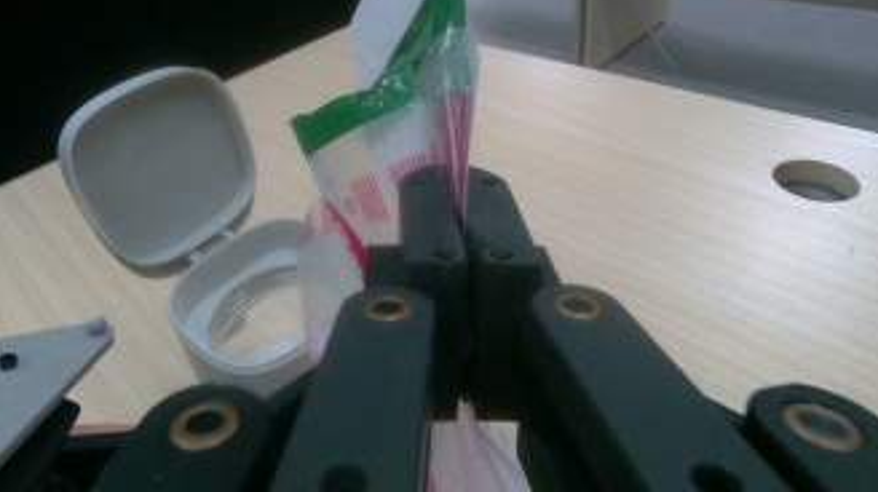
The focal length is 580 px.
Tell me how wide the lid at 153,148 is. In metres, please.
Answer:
The lid at 153,148 has a width of 0.073 metres.
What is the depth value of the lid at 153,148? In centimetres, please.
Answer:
The lid at 153,148 lies at roughly 23.2 centimetres from the camera.
